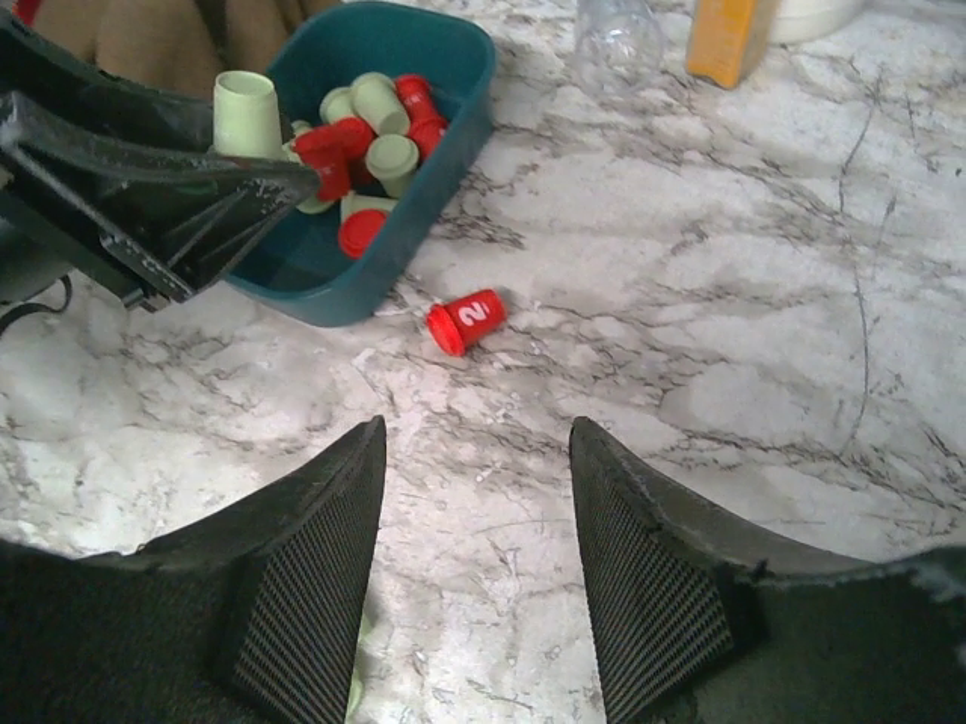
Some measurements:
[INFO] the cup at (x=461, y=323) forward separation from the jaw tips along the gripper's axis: 17 cm.
